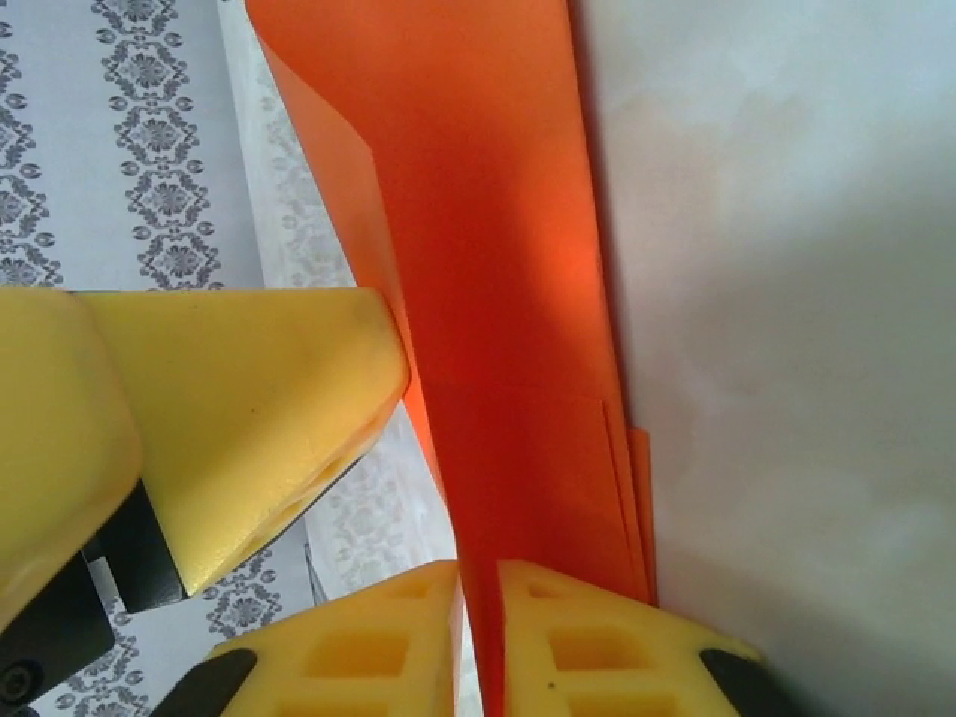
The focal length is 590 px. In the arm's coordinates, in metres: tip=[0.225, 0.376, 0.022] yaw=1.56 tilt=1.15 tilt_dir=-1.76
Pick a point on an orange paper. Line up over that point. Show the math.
Orange paper: at (436, 108)
Spot straight below the gripper: (567, 561)
Offset right in the image ≈ -0.013 m
Offset up in the image ≈ 0.071 m
Image right, in the arm's axes = (cos(yaw), sin(yaw)) = (cos(1.56), sin(1.56)) = (0.011, 1.000)
Image up, in the arm's axes = (-sin(yaw), cos(yaw)) = (-1.000, 0.011)
Move = offset right × image right + offset up × image up = -0.013 × (0.011, 1.000) + 0.071 × (-1.000, 0.011) = (-0.071, -0.012) m
Target = tip + move = (0.225, 0.376) + (-0.071, -0.012) = (0.154, 0.364) m
Length of the move = √((-0.071)² + (-0.012)²) = 0.072 m
Lined up before moving (within 0.02 m)? 0.072 ≥ 0.02, so no
